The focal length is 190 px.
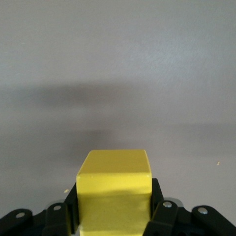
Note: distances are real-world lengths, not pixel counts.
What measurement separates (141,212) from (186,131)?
17.7cm

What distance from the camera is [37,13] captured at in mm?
252

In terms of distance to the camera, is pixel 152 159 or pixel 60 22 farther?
pixel 152 159

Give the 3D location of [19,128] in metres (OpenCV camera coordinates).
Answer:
(-0.145, 0.016, 0.287)

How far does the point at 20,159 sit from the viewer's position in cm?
29.8

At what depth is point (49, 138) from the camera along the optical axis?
0.945 ft

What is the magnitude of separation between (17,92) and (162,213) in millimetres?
255

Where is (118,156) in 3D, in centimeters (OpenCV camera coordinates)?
(0.0, 3.1, 15.1)

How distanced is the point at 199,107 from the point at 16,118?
0.264 metres

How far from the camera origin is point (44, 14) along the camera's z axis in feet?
0.827

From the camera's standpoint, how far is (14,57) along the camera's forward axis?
266 millimetres

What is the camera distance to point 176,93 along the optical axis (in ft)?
0.861

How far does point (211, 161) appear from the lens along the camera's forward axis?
280 mm

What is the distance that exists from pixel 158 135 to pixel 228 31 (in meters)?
0.169

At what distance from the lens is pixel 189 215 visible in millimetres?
108

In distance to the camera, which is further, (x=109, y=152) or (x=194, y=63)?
(x=194, y=63)

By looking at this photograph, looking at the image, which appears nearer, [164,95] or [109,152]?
[109,152]
